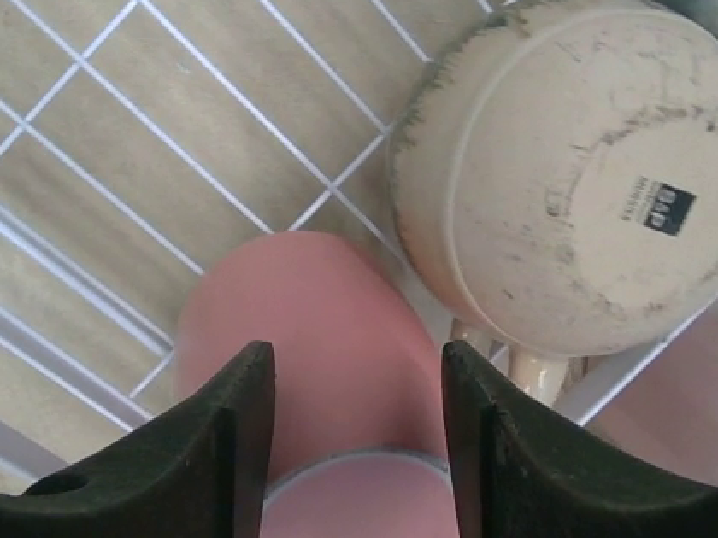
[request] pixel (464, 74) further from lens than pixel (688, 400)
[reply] No
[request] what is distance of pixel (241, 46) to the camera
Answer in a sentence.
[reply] I'd estimate 25.0 cm.
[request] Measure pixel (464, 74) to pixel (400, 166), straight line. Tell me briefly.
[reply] 3.0 cm
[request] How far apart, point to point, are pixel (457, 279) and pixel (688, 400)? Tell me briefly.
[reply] Approximately 14.1 cm.
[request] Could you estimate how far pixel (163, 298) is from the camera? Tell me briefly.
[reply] 27.4 cm from the camera.
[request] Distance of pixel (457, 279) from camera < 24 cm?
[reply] Yes
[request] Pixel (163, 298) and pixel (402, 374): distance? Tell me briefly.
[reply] Best guess: 15.2 cm.
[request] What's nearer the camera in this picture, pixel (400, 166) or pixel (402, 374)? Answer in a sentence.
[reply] The nearer one is pixel (402, 374).
